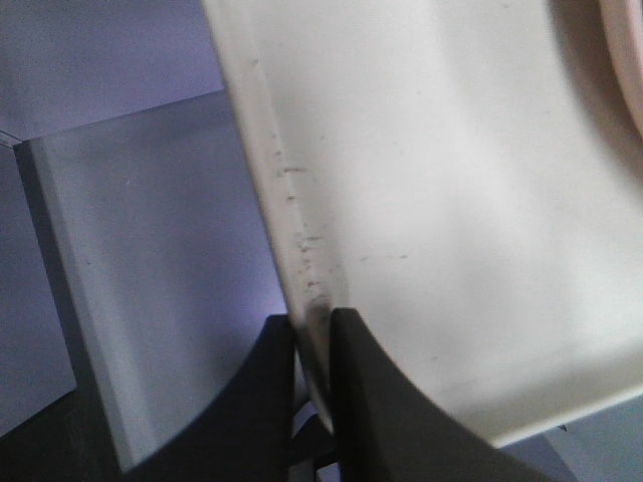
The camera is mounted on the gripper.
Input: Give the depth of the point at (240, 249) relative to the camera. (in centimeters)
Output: ~95.2 centimeters
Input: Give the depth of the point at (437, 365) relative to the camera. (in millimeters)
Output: ~132 millimeters
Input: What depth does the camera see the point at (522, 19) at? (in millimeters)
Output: ~140 millimeters
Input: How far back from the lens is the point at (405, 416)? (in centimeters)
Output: ~7.4 centimeters
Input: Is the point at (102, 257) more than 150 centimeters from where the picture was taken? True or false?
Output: false
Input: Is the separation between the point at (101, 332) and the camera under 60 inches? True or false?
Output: true
